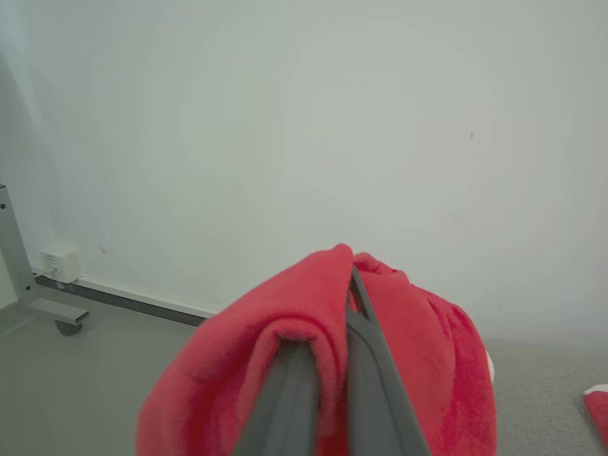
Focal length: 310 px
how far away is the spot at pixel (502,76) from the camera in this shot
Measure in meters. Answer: 0.500 meters
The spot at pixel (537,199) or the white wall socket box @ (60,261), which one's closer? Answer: The spot at pixel (537,199)
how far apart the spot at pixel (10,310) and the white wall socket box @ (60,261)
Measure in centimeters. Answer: 17.0 centimeters
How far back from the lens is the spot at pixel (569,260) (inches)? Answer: 21.5 inches
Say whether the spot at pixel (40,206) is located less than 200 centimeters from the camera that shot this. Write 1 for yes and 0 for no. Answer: 1
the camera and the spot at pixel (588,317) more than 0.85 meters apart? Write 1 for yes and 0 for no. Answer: 0
